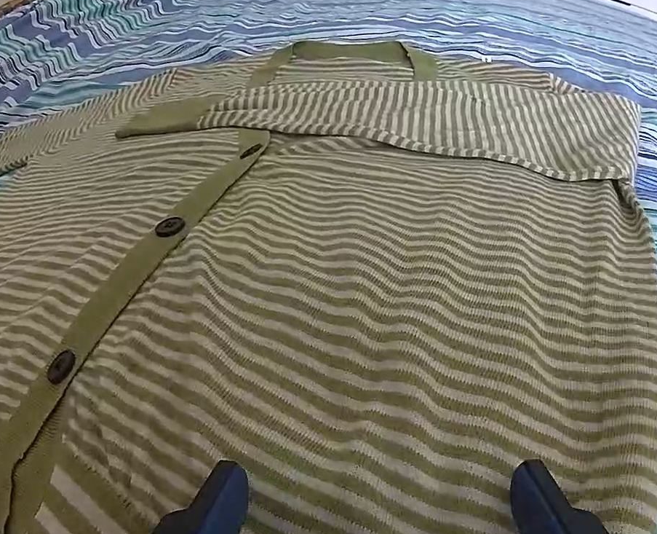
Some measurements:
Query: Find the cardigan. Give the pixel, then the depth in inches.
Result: <340, 315>, 5.9 inches
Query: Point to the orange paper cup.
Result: No orange paper cup visible.
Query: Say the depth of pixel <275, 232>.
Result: 7.5 inches.
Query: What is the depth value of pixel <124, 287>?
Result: 7.0 inches.
